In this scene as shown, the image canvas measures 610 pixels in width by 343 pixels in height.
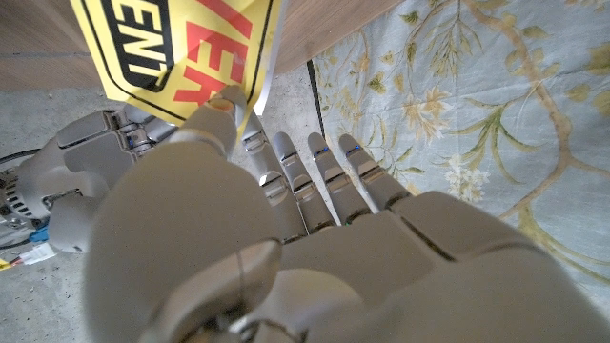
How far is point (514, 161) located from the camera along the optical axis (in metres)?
0.315

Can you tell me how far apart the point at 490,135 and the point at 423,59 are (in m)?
0.169

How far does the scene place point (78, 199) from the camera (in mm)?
177

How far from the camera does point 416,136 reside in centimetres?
45.1

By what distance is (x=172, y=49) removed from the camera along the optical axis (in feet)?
0.381

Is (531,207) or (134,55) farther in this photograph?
(531,207)

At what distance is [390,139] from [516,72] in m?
0.242

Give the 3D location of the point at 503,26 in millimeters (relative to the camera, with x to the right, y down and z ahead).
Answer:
(277, -188, 289)

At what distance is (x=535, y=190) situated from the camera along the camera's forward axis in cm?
29.6

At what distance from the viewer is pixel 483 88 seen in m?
0.326

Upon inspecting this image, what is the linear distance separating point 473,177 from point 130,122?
495 millimetres

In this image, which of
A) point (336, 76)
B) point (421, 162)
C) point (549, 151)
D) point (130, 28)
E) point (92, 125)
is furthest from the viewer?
point (336, 76)

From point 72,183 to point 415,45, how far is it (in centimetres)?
52.9

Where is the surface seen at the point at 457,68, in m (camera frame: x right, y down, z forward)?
(0.259, -0.164, 0.349)

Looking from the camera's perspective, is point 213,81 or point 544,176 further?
point 544,176

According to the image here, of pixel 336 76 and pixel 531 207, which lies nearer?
pixel 531 207

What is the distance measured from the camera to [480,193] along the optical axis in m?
0.365

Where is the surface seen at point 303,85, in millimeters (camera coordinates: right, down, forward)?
(12, -326, 819)

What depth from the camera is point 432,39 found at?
0.374 metres

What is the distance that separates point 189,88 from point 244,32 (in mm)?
44

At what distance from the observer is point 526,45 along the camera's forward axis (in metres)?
0.274

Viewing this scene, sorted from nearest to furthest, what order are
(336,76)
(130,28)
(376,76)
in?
(130,28) < (376,76) < (336,76)

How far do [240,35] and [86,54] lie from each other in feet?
1.421
